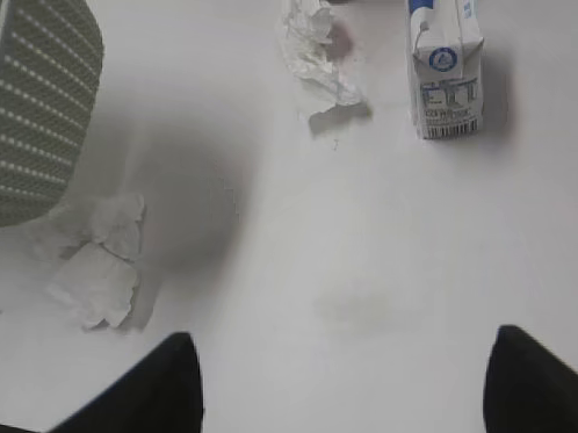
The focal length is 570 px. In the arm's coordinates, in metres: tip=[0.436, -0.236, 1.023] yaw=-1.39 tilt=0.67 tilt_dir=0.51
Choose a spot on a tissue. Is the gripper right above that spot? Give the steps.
Tissue: at (96, 283)
Where the gripper would land: (431, 373)
Offset right in the image ≈ -0.221 m
Offset up in the image ≈ 0.061 m
Image right, in the arm's axes = (cos(yaw), sin(yaw)) = (cos(-1.39), sin(-1.39)) = (0.180, -0.984)
Image up, in the arm's axes = (-sin(yaw), cos(yaw)) = (0.984, 0.180)
Move = offset right · image right + offset up · image up = -0.221 · (0.180, -0.984) + 0.061 · (0.984, 0.180) = (0.020, 0.228) m
Target = tip + move = (0.436, -0.236) + (0.020, 0.228) = (0.456, -0.008) m
Length of the move = √(0.020² + 0.228²) = 0.229 m
Lined up (within 0.02 m)? 0.229 ≥ 0.02, so no
